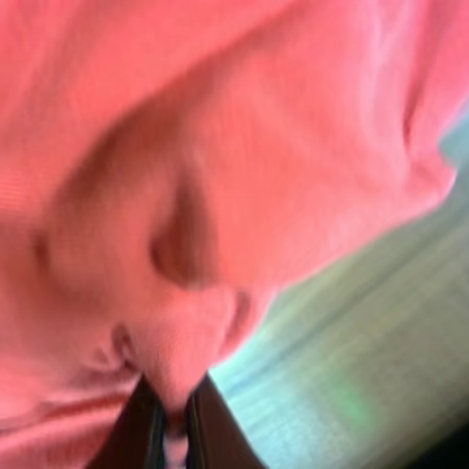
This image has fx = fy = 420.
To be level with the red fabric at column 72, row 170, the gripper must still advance 3.5 cm.
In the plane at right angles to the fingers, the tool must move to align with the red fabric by 2.9 cm left and 4.0 cm up.
